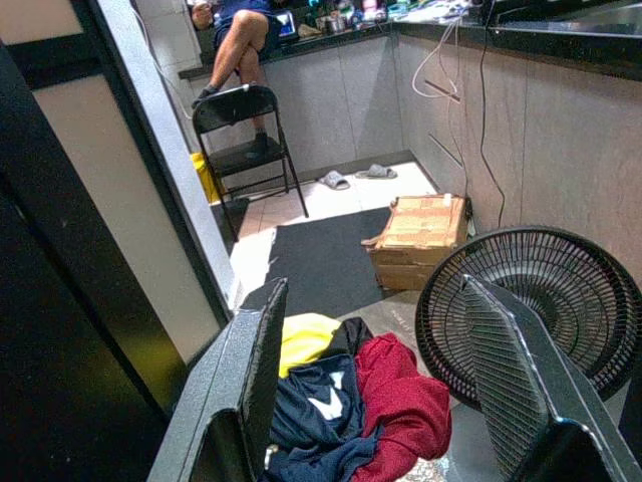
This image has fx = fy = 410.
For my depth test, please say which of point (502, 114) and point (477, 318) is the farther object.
Looks like point (502, 114).
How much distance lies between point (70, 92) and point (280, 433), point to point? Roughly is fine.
Roughly 807 mm in a straight line.
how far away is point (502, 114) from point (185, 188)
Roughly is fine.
They're about 918 mm apart.
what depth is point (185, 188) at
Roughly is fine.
Close to 1224 mm.
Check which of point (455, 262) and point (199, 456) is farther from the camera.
Point (455, 262), by depth.
